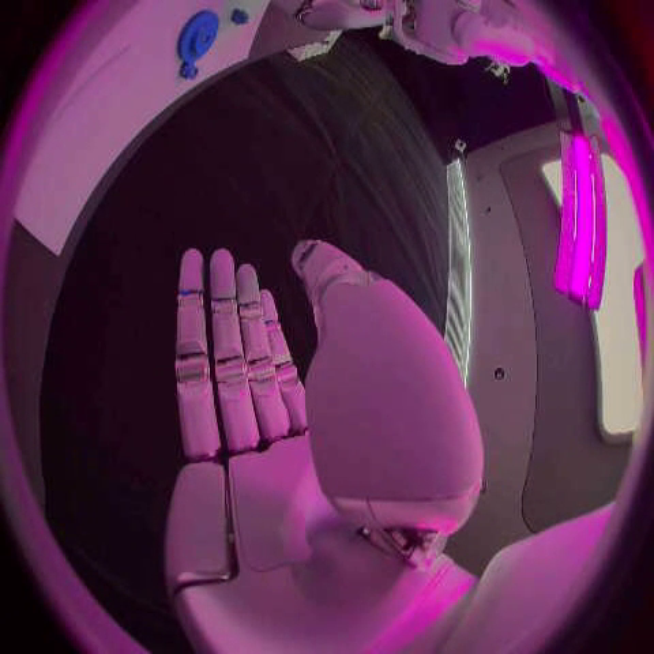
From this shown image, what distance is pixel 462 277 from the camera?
1315 millimetres

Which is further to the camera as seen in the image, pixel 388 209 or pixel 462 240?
pixel 462 240

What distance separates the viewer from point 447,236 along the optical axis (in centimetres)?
141.3

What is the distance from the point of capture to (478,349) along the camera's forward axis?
111.7cm

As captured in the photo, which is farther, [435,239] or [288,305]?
[435,239]

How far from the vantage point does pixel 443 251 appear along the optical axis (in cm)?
132.9

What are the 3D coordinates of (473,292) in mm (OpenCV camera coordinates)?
(1266, -235, 1229)

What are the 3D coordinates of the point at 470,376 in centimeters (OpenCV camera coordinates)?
(112.6, 30.3, 111.4)

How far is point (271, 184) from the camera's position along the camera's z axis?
0.571 meters

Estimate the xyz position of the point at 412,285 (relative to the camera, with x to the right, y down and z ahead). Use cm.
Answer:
(53.7, -20.1, 102.0)

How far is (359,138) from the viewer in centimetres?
82.2

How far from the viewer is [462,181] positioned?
1523 mm

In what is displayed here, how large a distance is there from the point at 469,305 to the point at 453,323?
19.6 centimetres

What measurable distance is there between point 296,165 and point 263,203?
214 millimetres

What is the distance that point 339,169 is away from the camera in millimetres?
742

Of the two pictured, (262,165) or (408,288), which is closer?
(262,165)

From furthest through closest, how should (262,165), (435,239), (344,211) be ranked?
(435,239) > (344,211) > (262,165)

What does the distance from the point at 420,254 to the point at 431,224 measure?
0.361 m

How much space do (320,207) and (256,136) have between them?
0.345 m

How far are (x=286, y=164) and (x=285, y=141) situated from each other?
0.098 meters

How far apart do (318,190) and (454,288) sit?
52.86 inches

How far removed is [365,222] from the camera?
0.822 m

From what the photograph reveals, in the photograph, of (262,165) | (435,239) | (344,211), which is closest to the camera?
(262,165)
